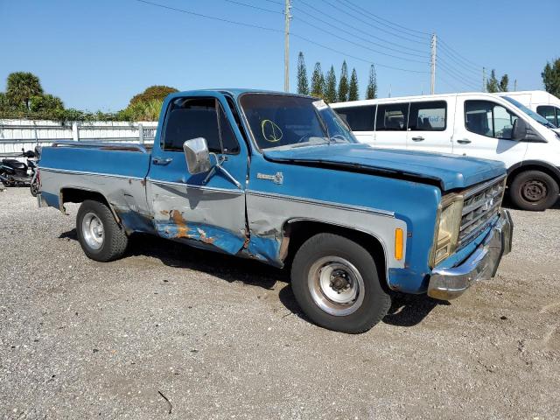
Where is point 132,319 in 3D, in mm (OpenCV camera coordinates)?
(-1318, 981, 4012)

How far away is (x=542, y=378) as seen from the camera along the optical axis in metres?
3.06

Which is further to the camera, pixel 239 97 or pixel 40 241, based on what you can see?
pixel 40 241

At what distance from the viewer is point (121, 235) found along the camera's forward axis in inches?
212

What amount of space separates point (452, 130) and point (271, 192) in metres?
6.58

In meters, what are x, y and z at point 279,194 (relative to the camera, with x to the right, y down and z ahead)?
(0.00, -0.13, 3.70)

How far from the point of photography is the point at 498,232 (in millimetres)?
3896

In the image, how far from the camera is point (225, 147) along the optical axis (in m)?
4.16

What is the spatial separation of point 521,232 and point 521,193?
206cm

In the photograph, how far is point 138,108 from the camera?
2302 centimetres

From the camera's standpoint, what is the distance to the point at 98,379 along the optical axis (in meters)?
3.11

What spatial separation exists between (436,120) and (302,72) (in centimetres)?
3198

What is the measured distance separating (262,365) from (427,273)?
1.35 m

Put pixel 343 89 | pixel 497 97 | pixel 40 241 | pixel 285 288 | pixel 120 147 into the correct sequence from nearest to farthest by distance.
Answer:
pixel 285 288
pixel 120 147
pixel 40 241
pixel 497 97
pixel 343 89

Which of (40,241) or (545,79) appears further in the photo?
(545,79)

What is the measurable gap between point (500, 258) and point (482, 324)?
581 millimetres

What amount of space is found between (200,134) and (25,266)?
9.64ft

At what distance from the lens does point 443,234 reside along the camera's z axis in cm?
316

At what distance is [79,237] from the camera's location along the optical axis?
5.79 meters

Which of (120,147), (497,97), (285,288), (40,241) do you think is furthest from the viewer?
(497,97)

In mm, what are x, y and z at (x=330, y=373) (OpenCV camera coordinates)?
(355, 1152, 3168)

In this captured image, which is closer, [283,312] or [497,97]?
[283,312]

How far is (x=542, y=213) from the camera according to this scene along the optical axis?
27.8 ft
